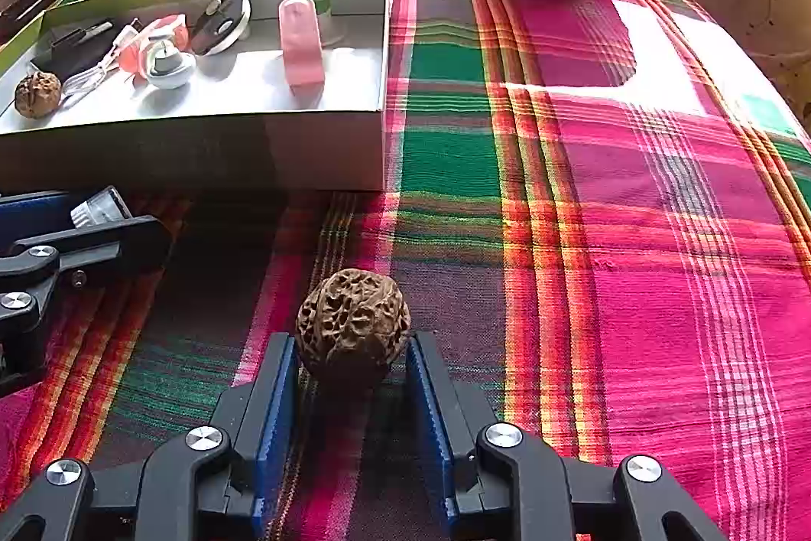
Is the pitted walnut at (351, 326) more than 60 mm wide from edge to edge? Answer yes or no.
No

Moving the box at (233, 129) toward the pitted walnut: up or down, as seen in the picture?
Down

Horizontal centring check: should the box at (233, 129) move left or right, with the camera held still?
Right

